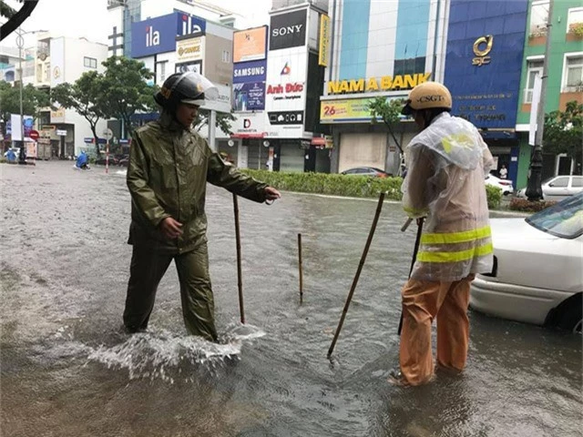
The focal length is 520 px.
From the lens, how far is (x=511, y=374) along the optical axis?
354 cm

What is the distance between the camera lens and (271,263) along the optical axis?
271 inches

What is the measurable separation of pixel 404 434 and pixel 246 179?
1.99 metres

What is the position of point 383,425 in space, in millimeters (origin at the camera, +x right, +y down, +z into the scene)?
(495, 1121, 2791)

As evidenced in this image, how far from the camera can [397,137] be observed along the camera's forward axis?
107ft

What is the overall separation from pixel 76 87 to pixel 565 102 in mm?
39470

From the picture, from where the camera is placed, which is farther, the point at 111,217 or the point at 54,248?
the point at 111,217

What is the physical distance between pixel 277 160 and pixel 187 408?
125ft

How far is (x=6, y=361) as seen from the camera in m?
3.43

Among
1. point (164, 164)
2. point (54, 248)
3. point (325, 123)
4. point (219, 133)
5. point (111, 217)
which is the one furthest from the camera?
point (219, 133)

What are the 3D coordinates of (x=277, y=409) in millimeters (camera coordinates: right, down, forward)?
(-80, 1083, 2930)

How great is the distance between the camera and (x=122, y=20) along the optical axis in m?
62.9

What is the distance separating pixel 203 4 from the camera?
66.4 metres

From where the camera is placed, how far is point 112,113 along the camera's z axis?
4634 centimetres

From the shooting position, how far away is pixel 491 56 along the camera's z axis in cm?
2761

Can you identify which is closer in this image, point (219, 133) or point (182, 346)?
point (182, 346)

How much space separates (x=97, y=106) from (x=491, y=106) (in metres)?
33.8

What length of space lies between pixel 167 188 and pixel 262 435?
163 centimetres

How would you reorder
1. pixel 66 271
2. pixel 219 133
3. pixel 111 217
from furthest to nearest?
pixel 219 133
pixel 111 217
pixel 66 271

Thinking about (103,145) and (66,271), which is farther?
(103,145)

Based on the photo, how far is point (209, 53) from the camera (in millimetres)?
45562

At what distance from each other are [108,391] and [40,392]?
38cm

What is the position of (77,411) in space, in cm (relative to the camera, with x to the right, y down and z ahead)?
(-116, 105, 281)
